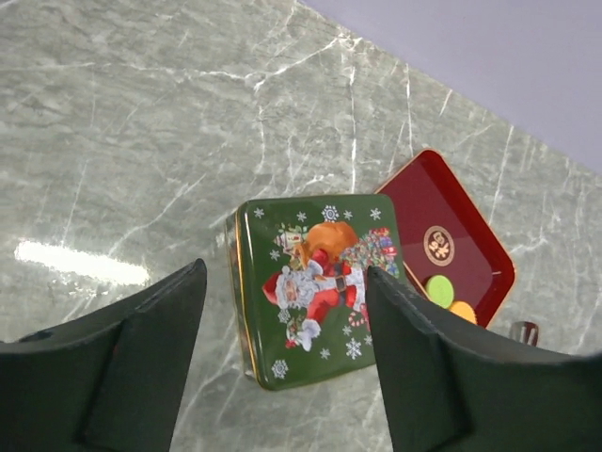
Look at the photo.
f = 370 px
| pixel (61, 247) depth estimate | 12.4 inches |
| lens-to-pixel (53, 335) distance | 3.0 inches |
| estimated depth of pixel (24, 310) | 11.6 inches |
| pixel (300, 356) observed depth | 12.8 inches |
